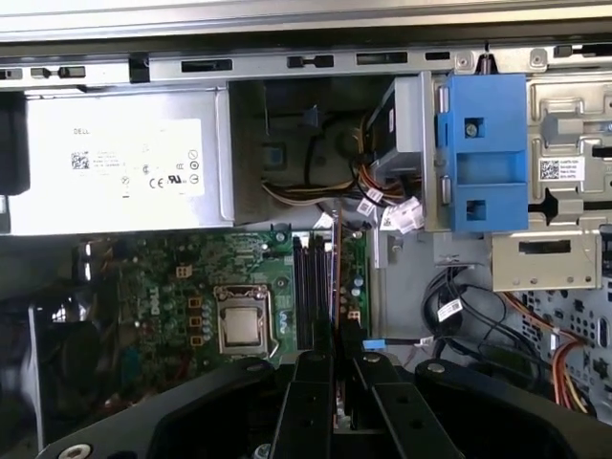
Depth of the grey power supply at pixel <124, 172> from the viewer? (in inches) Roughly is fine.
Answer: Maybe 8 in.
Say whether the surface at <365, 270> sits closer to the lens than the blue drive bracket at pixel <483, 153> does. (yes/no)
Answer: No.
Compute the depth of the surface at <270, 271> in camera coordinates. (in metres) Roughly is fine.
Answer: Its depth is about 0.36 m.
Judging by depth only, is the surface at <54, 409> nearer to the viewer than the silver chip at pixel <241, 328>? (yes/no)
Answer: Yes.
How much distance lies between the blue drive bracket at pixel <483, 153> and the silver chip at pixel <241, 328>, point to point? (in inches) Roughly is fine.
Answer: About 10 in apart.
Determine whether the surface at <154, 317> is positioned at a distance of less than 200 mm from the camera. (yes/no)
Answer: No.
